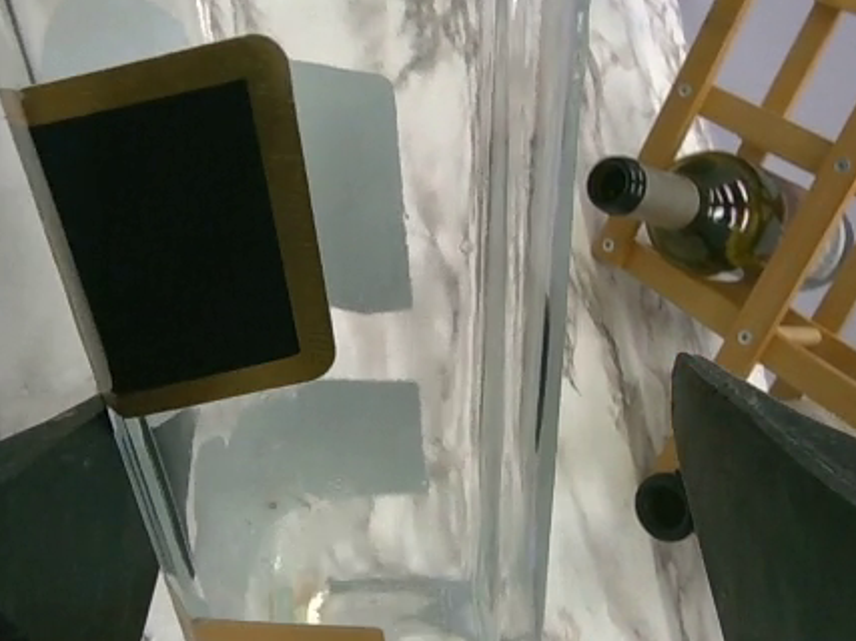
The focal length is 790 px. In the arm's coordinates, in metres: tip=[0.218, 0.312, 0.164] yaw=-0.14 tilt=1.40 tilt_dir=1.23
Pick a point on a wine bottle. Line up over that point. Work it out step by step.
Wine bottle: at (716, 213)
Spot straight below the gripper: (83, 480)
Gap right in the picture ≈ 0.270 m
Gap up in the picture ≈ 0.168 m
Picture right, in the arm's axes = (cos(yaw), sin(yaw)) = (cos(-0.14), sin(-0.14)) = (0.990, -0.140)
Picture up, in the arm's axes = (-sin(yaw), cos(yaw)) = (0.140, 0.990)
Move = gap right · picture right + gap up · picture up = 0.270 · (0.990, -0.140) + 0.168 · (0.140, 0.990) = (0.291, 0.129) m
New position = tip + move = (0.218, 0.312) + (0.291, 0.129) = (0.509, 0.441) m
Distance to move = √(0.291² + 0.129²) = 0.318 m
Lined up to begin with (within 0.02 m)? 0.318 ≥ 0.02, so no
